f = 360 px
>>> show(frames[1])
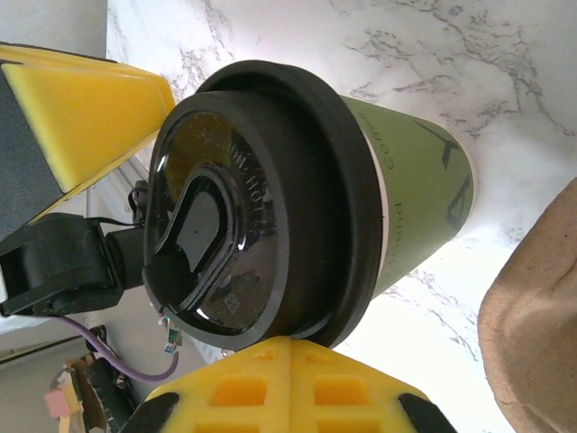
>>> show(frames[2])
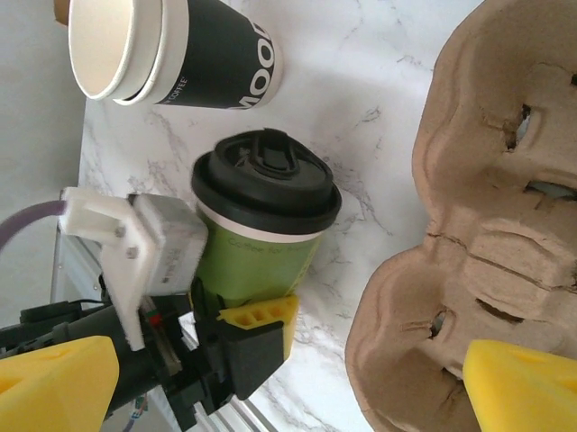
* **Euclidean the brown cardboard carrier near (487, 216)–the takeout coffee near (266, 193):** 3.8 in
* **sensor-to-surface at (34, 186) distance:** 22.9 in
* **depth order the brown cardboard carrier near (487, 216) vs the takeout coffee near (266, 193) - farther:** the takeout coffee
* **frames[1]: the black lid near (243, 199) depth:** 3.6 in
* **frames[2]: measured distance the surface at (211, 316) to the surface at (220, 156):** 3.5 in
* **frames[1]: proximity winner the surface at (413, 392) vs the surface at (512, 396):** the surface at (413, 392)
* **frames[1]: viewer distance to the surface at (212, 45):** 11.4 in
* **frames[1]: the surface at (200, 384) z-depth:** 2.6 in
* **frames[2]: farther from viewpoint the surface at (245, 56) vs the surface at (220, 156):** the surface at (245, 56)
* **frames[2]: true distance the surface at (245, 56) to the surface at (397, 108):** 4.2 in
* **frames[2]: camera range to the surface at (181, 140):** 14.6 in
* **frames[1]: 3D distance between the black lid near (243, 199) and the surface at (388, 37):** 5.4 in
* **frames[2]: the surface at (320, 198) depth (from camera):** 7.3 in
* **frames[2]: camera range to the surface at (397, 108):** 8.6 in
